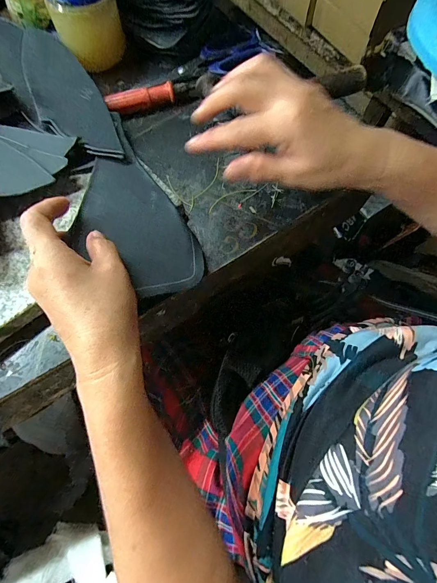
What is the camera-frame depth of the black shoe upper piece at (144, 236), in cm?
27.8
